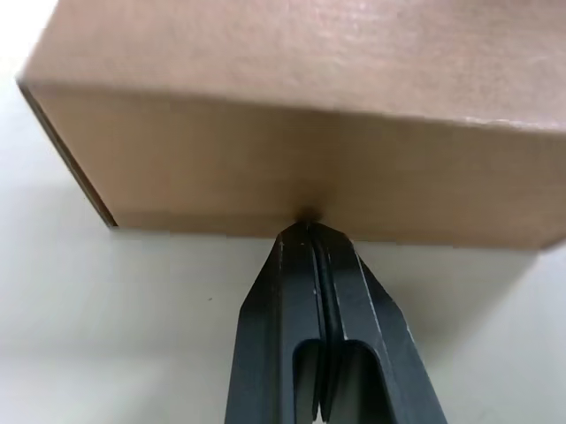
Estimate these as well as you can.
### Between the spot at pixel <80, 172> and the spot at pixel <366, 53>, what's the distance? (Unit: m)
0.062 m.

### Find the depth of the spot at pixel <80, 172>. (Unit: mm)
73 mm.

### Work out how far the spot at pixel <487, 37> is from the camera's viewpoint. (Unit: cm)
7.0 cm.

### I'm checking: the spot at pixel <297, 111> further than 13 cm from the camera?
No.

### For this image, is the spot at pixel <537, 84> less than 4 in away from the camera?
Yes.

